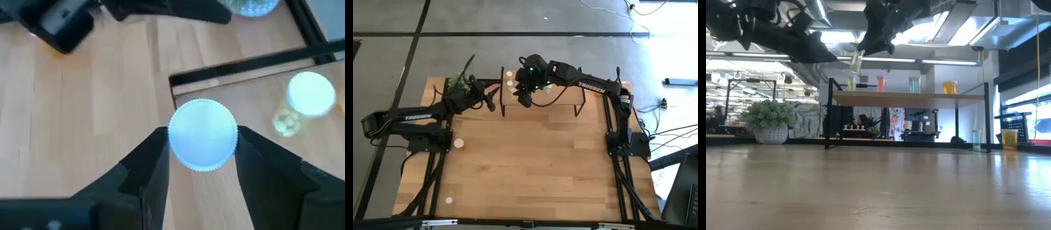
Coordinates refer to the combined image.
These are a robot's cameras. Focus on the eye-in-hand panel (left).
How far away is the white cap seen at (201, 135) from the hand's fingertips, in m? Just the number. 0.006
